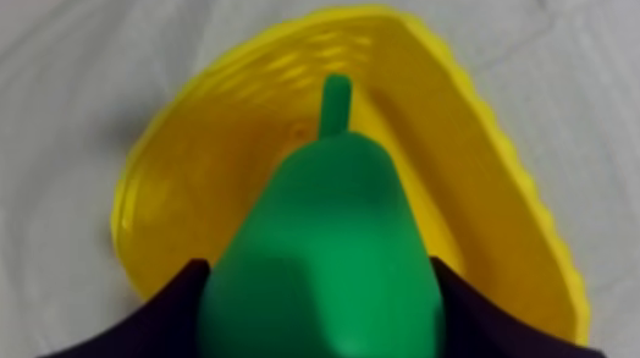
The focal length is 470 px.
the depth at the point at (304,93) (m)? About 0.311 metres.
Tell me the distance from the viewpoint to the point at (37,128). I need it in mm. About 378 millimetres.
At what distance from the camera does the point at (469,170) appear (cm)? About 23.7 centimetres.
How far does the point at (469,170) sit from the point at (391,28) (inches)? About 3.3 inches.
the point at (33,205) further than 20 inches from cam No.
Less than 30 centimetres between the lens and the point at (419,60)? Yes.
